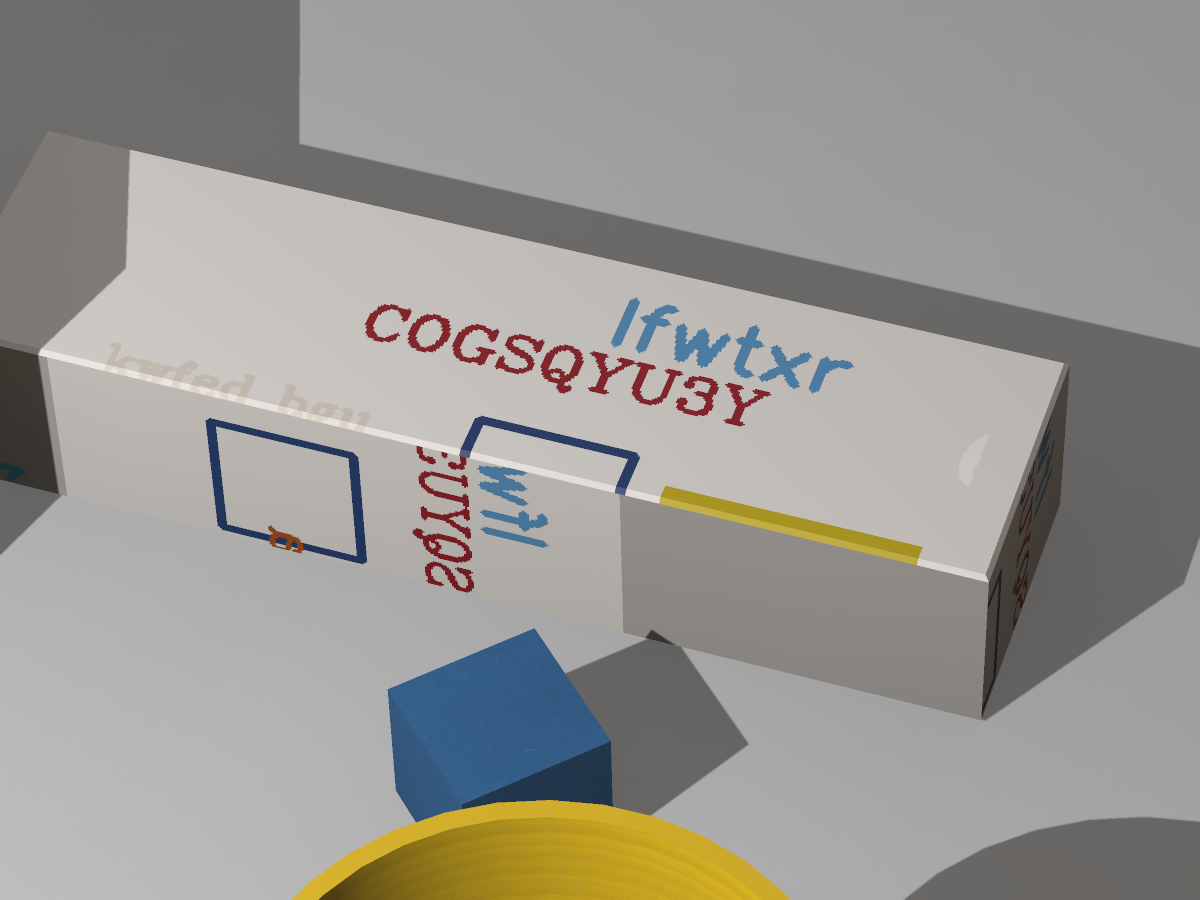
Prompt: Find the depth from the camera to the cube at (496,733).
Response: 821 mm

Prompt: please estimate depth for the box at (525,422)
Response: 850 mm

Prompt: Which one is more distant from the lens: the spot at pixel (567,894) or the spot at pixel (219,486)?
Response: the spot at pixel (219,486)

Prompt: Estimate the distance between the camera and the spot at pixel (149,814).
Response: 845 mm

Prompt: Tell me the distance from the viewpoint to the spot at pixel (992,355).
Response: 858 mm

